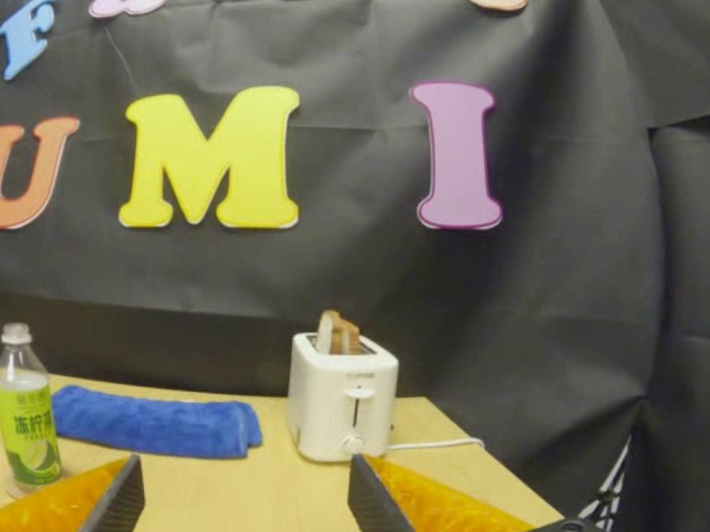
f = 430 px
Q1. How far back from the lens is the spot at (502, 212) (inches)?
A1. It's roughly 29.8 inches from the lens.

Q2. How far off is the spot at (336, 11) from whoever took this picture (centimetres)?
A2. That's 80.8 centimetres.

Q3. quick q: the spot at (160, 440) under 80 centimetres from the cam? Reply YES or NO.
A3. YES

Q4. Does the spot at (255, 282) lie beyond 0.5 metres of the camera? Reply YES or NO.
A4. YES

